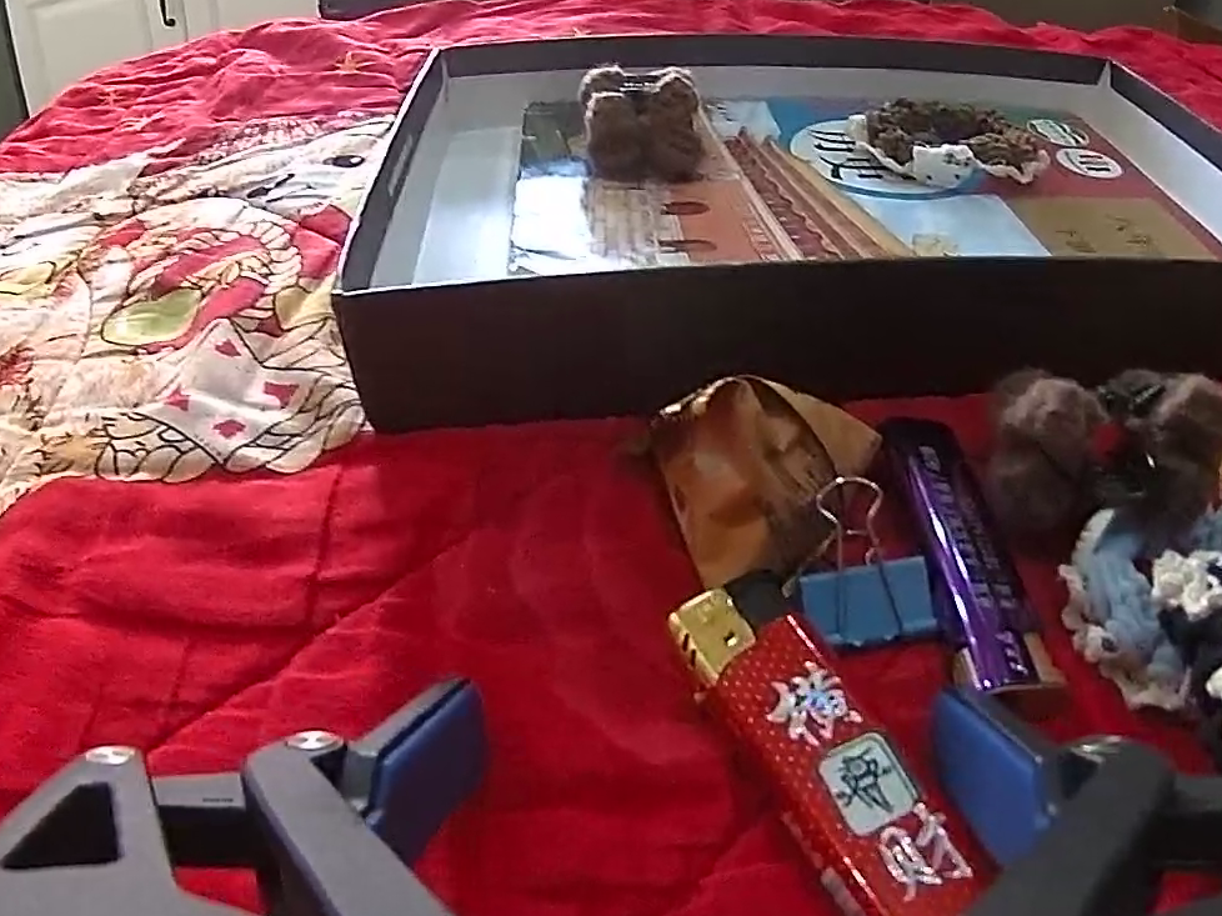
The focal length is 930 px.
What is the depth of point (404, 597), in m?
0.19
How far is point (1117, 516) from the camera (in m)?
0.19
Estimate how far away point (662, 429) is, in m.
0.20
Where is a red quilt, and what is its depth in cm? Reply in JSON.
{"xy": [209, 615], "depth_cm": 17.7}
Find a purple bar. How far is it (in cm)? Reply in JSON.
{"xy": [978, 592], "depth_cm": 17.9}
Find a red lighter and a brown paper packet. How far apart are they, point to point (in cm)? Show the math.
Red lighter: pixel (875, 835), depth ≈ 13.6 cm
Brown paper packet: pixel (742, 451), depth ≈ 17.6 cm
Gap in the image plane ≈ 6.4 cm
Depth gap = 17.6 − 13.6 = 4.0 cm
Straight-line distance = √(gap in the image plane² + depth gap²) = √(6.4² + 4.0²) = 7.5 cm
